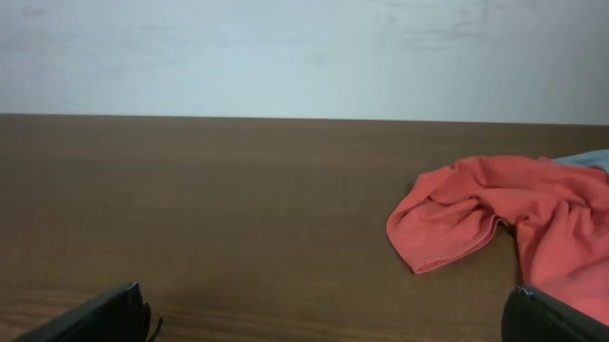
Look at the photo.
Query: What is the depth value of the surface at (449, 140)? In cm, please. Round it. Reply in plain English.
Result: About 54 cm from the camera.
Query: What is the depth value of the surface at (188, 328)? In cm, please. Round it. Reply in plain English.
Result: About 30 cm from the camera.
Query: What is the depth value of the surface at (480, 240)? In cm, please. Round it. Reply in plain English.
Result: About 34 cm from the camera.
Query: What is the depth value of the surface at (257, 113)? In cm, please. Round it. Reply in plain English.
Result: About 65 cm from the camera.
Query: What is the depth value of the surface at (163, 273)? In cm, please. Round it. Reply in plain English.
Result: About 35 cm from the camera.
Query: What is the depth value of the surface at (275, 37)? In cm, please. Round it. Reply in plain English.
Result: About 58 cm from the camera.
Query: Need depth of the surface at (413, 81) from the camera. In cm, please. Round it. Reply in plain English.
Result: It's roughly 58 cm from the lens.
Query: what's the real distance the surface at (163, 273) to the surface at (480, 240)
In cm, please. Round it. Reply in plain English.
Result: That's roughly 28 cm.
